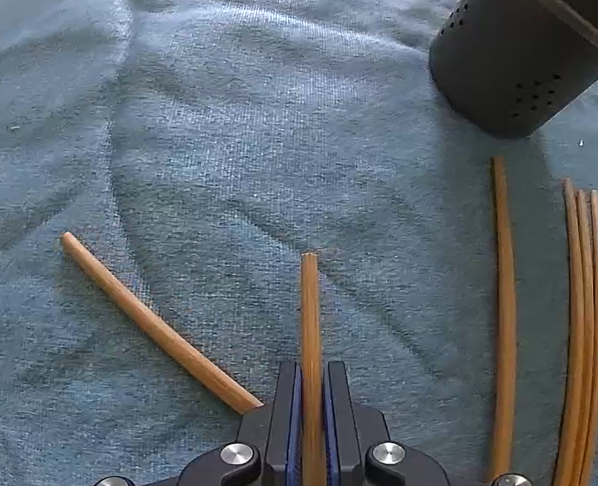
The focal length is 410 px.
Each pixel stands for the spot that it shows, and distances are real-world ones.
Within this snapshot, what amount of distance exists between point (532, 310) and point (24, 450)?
21.0cm

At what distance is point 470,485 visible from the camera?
0.212 ft

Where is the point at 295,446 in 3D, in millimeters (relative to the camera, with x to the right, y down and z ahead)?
(-1, 43, 79)

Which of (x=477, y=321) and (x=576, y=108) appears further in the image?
(x=576, y=108)

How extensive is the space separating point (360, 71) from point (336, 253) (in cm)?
9.2

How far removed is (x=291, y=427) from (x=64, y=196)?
4.32 inches

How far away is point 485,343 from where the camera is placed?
14.9cm

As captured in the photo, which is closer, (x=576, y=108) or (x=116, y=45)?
(x=116, y=45)

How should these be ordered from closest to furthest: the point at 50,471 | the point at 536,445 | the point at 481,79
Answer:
the point at 50,471 → the point at 536,445 → the point at 481,79

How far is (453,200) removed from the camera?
166mm

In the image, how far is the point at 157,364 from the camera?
0.12 meters

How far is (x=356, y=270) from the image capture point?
5.71 inches

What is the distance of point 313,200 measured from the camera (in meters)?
0.15

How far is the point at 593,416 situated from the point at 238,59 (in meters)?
0.23

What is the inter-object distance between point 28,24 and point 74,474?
0.653ft

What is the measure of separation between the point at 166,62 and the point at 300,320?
0.393 feet

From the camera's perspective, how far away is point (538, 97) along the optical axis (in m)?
0.15

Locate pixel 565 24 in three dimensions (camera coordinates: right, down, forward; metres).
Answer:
(0.101, -0.087, 0.114)

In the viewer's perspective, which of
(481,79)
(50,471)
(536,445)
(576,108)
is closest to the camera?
(50,471)

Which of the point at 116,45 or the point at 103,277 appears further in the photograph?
the point at 116,45

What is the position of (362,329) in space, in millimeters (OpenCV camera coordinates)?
(22, 30, 138)

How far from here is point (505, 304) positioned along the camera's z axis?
152 millimetres

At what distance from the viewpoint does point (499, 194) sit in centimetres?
17.1
